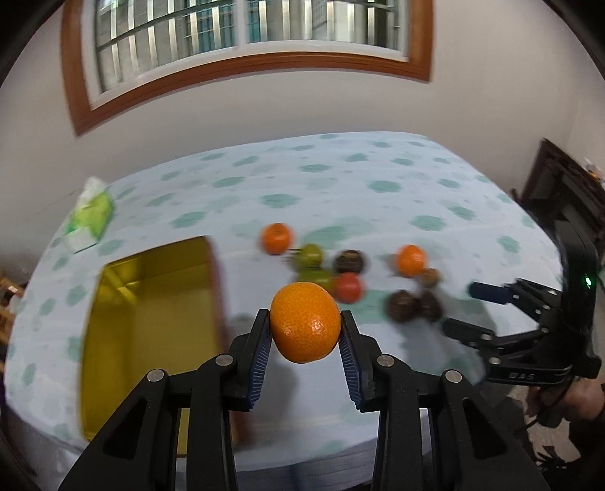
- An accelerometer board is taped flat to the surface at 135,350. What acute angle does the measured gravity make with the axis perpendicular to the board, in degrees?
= 1
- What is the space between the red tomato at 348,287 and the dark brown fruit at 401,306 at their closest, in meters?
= 0.03
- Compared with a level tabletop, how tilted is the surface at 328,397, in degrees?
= 0
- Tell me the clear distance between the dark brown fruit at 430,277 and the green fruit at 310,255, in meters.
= 0.12
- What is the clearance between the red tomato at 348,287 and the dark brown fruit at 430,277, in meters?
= 0.08
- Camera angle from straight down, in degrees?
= 45
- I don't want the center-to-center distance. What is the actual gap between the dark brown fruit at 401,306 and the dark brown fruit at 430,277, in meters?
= 0.03
